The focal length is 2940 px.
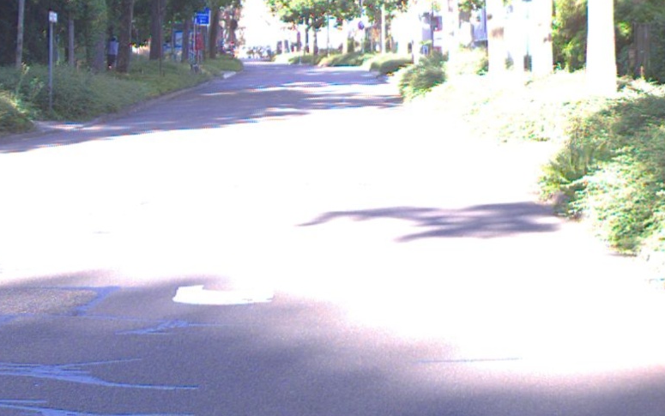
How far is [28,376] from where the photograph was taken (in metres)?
12.9

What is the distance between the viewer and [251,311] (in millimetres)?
16113

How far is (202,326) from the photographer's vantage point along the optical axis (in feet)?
50.1

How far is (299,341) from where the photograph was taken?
47.6ft

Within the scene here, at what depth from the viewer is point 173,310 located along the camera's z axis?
1614cm

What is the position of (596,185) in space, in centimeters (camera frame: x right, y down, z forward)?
(230, -20, 2574)

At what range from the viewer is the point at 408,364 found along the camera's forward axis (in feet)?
44.3

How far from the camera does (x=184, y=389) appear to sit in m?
12.6

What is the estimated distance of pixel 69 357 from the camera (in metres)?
13.7

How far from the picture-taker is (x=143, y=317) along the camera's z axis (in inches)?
618
